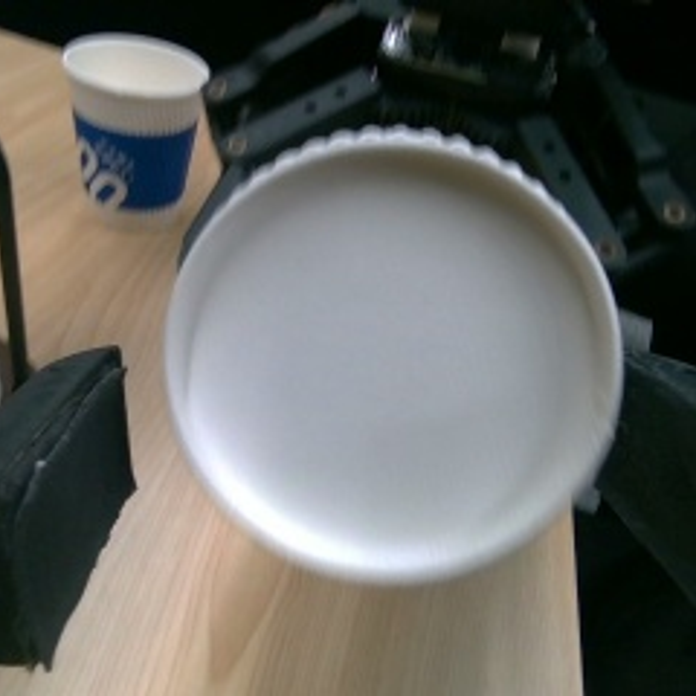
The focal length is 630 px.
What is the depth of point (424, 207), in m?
0.09
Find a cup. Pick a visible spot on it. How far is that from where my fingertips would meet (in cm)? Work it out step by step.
Where the fingertips would meet: at (350, 389), depth: about 11.4 cm
Cup: at (108, 56), depth: about 37.3 cm
Forward = object depth - fingertip depth = 37.3 - 11.4 = 25.9 cm
Right of the fingertips: about -12.2 cm
Down from the fingertips: about -18.1 cm
Total distance = sqrt(forward^2 + right^2 + down^2) = sqrt(25.9^2 + (-12.2)^2 + (-18.1)^2) = 33.9 cm
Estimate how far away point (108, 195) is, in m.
0.37
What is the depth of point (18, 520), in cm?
6.5
